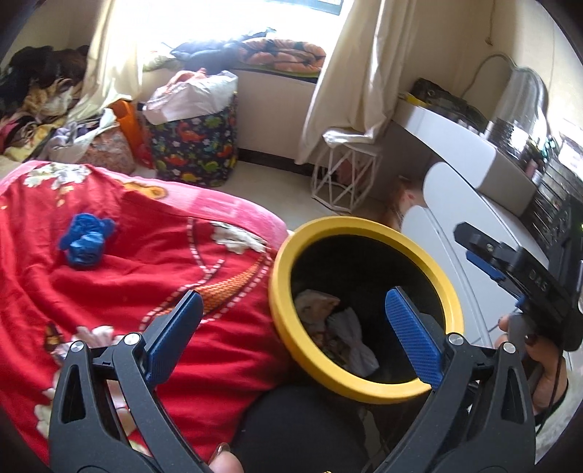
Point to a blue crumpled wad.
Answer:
(86,243)

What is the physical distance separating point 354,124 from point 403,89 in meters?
0.434

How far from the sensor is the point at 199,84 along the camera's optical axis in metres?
0.824

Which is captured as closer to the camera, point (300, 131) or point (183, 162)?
point (183, 162)

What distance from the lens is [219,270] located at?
23.8 centimetres

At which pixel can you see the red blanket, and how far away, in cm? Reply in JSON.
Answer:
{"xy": [109, 291], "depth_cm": 17.0}

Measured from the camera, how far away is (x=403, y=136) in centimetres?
116.9

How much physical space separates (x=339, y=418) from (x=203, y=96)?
114.4 cm

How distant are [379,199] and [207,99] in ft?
3.990

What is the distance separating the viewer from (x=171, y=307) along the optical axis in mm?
189

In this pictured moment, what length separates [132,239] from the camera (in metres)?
0.233

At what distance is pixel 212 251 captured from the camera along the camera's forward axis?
25.7 cm

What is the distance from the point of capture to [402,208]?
1034mm

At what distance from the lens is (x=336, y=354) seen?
1.215 feet

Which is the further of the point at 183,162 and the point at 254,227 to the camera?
the point at 183,162

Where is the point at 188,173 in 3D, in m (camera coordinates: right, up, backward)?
(-0.553, 0.312, -1.093)

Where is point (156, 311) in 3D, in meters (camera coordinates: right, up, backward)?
(-0.131, -0.078, -0.180)

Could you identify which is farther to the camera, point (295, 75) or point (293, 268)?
point (295, 75)

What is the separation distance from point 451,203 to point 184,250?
2.312ft

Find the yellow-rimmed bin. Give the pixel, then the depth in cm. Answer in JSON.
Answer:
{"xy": [364, 390], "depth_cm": 14.7}
